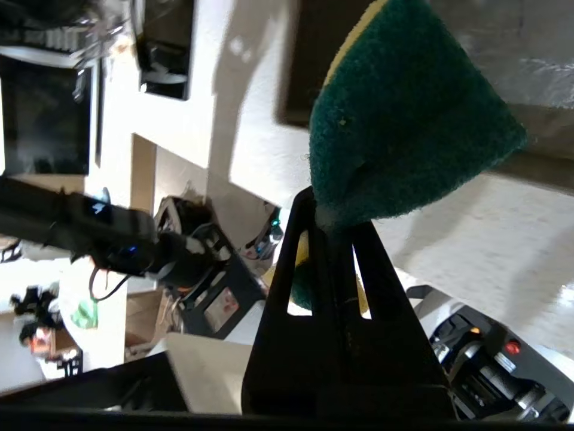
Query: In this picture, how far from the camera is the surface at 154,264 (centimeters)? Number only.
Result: 62.1
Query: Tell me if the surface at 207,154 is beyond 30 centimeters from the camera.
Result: yes
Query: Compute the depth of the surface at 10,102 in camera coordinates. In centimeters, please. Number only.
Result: 136.6
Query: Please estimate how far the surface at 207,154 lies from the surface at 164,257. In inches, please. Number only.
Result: 7.2
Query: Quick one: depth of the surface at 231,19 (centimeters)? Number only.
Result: 55.3
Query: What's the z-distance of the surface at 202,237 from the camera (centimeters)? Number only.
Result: 73.2
